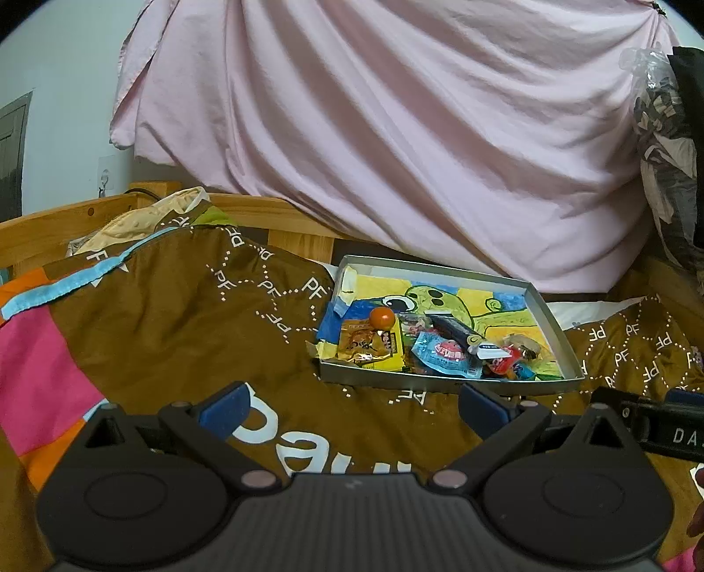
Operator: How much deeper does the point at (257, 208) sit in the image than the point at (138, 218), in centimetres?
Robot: 17.5 cm.
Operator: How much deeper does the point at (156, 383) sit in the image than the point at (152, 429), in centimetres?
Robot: 14.5 cm.
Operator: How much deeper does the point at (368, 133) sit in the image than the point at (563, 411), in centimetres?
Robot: 14.1 cm.
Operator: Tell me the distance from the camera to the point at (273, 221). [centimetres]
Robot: 54.8 cm.
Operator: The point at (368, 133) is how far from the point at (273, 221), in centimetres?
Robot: 22.2 cm.
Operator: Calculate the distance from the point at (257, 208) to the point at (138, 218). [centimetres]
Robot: 22.1 cm.
